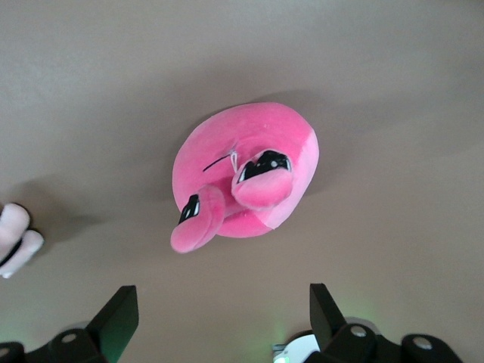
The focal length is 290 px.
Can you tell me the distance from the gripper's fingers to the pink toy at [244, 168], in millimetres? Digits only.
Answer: 118
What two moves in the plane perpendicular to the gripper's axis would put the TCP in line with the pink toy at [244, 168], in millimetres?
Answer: right by 13 and up by 61
